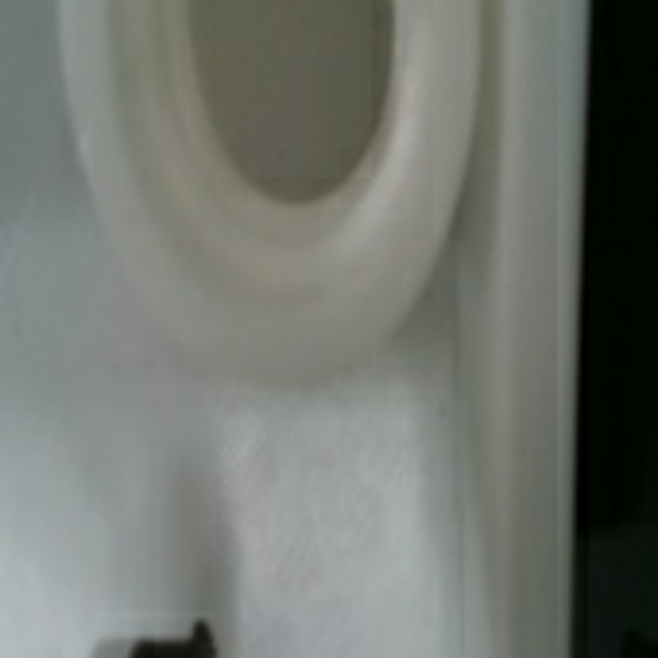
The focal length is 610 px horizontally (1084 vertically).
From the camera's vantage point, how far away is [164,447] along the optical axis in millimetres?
91

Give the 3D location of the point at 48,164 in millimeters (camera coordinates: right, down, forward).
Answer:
(-36, -12, 83)

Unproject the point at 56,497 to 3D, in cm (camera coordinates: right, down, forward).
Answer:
(-3.9, 1.4, 9.2)

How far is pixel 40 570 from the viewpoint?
9.5 cm

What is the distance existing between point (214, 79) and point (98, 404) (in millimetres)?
31

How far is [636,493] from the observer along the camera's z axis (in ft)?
0.308

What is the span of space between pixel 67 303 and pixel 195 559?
0.027 m

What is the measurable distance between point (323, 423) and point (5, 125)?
0.047 meters

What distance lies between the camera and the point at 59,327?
8.8cm

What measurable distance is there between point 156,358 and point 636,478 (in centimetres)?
7.4

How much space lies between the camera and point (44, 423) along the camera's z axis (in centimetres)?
9.0

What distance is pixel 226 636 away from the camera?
9.7 cm

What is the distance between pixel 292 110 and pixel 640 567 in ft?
0.226

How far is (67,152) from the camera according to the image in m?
0.083

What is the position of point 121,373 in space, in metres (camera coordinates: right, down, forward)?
(-0.029, 0.004, 0.089)

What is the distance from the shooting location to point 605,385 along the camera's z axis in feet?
0.298

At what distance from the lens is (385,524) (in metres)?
0.094
